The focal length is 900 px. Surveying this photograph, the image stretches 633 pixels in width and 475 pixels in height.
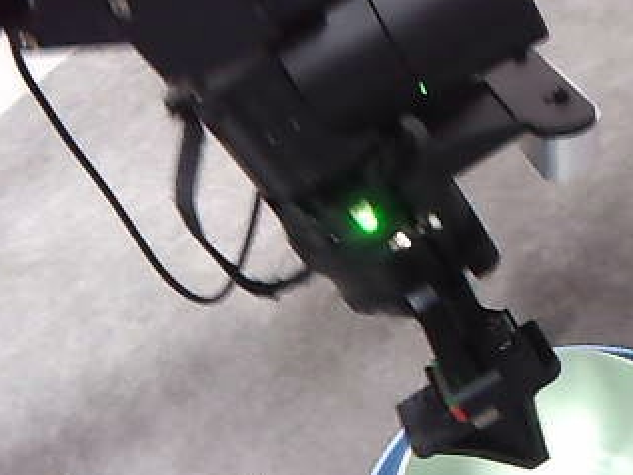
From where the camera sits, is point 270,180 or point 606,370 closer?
point 270,180

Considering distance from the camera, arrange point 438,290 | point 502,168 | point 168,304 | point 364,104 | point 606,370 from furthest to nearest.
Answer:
point 168,304, point 502,168, point 606,370, point 438,290, point 364,104

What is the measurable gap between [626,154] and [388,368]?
187 millimetres

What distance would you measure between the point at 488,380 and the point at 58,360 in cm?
36.6

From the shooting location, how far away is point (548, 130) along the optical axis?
10.39 inches

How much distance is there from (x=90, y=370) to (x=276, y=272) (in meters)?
0.132

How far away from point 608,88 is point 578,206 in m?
0.094

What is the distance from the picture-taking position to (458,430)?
32.9 centimetres

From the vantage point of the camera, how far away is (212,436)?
50.7 centimetres

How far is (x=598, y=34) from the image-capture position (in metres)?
0.586

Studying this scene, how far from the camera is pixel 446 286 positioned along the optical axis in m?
0.301

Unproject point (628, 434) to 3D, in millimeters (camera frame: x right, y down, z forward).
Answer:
(138, 87, 385)

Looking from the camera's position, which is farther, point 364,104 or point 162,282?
point 162,282

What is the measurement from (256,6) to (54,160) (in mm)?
542

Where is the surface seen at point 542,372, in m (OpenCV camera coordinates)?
(0.083, 0.050, 0.323)

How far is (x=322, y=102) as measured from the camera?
0.256 m

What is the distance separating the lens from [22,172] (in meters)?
0.756

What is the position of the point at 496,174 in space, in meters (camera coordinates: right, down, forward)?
(0.110, -0.039, 0.545)

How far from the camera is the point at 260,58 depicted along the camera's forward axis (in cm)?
25.0

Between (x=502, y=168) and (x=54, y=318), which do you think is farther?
(x=54, y=318)

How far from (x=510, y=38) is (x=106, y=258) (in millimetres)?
449

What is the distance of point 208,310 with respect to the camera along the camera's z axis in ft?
1.881

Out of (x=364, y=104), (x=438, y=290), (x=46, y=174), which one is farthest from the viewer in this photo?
(x=46, y=174)
